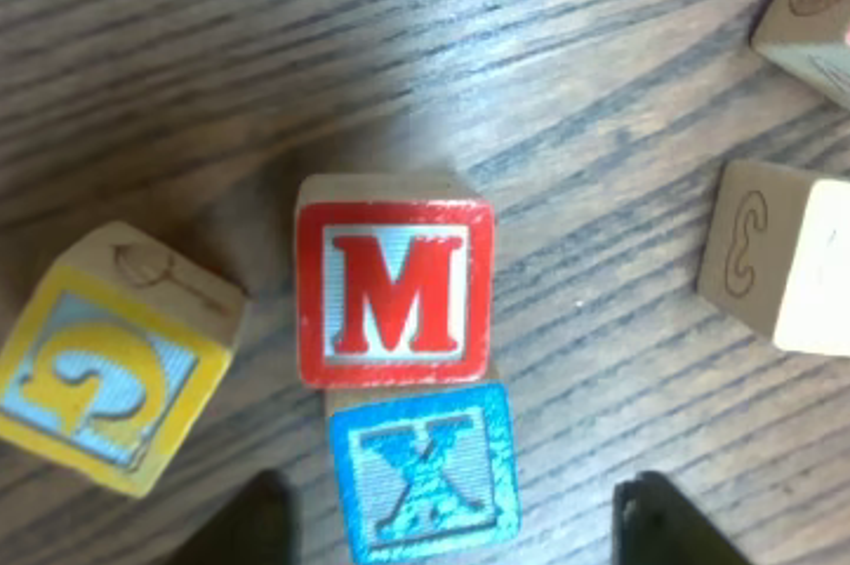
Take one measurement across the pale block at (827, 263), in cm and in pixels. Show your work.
Real span ≈ 2.9 cm
Endpoints: (811, 352), (843, 183)
Apparent span = √((843 - 811)² + (352 - 183)²) = 172 px
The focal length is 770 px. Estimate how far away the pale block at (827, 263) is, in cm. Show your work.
Depth = focal length · real span / apparent span = 770 · 2.9 / 172 = 13.0 cm
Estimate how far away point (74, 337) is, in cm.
11.3
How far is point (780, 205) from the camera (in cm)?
13.3
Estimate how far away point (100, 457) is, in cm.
11.7
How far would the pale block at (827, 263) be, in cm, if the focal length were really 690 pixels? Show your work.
Depth = focal length · real span / apparent span = 690 · 2.9 / 172 = 11.6 cm
